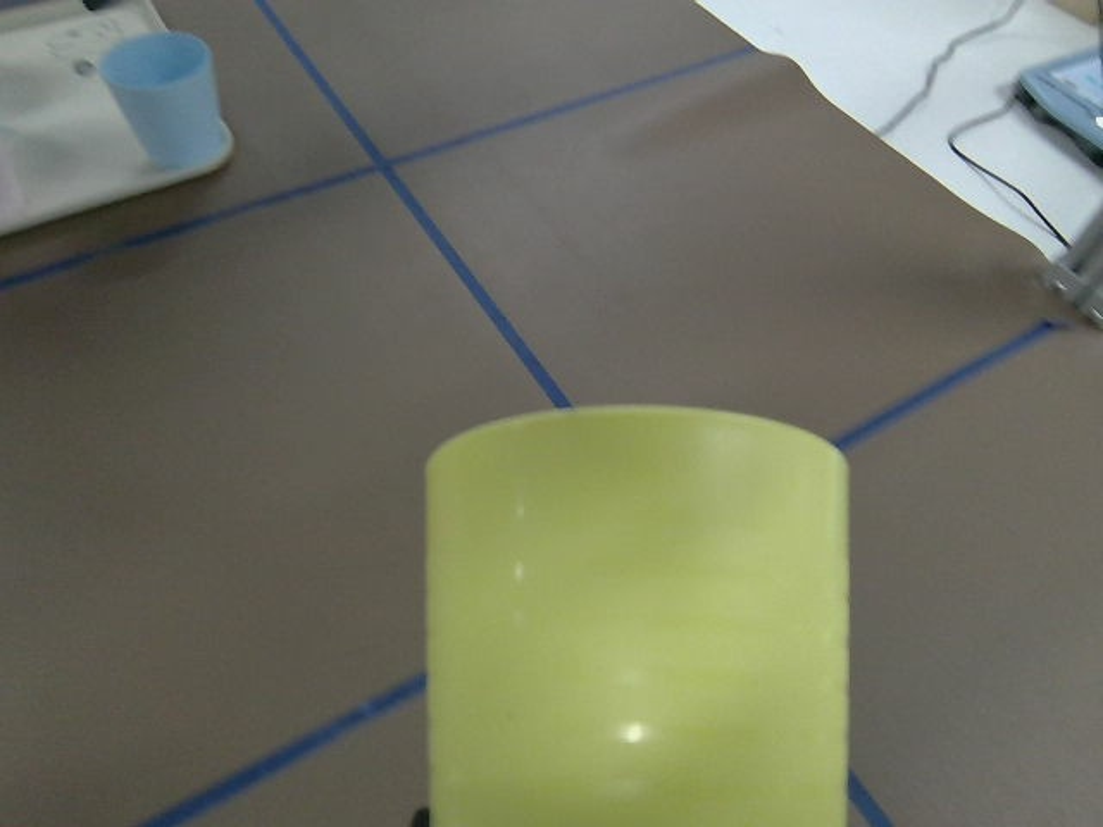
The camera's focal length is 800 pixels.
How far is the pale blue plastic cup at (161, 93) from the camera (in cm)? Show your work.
Actual size ≈ 10.0 cm
Edges: (151, 35), (174, 167)
Size in pixels = √((174 − 151)² + (167 − 35)²) = 134 px
Distance from the camera = focal length × actual size ÷ size in pixels = 800 × 10.0 ÷ 134 = 59.7 cm
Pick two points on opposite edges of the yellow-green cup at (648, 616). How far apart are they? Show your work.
Actual size ≈ 7.8 cm
Edges: (428, 616), (847, 616)
Size in pixels = 847 − 428 = 419 px
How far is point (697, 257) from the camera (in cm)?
60.3
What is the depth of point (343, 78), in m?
0.723
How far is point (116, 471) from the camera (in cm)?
47.1
